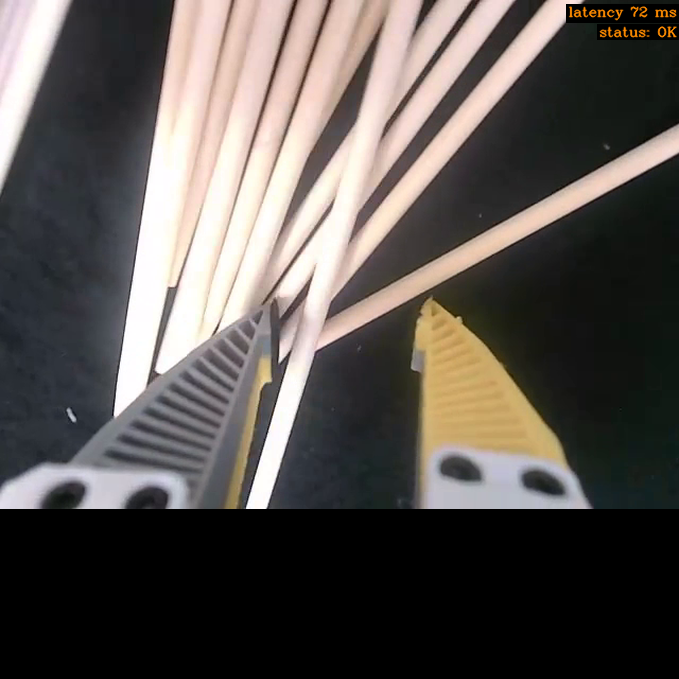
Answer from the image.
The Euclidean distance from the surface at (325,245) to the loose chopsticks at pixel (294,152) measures 2.4cm.
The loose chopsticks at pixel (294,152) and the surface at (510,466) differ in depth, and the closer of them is the surface at (510,466).
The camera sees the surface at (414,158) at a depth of 11.6cm.
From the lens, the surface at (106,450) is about 7.9cm away.
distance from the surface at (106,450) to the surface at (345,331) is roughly 6.6cm
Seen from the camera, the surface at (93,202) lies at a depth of 12.1cm.
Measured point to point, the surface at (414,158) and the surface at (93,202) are 8.0cm apart.
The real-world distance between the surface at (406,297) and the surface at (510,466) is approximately 5.5cm.
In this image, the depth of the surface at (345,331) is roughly 13.0cm.
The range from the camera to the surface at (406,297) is 12.6cm.
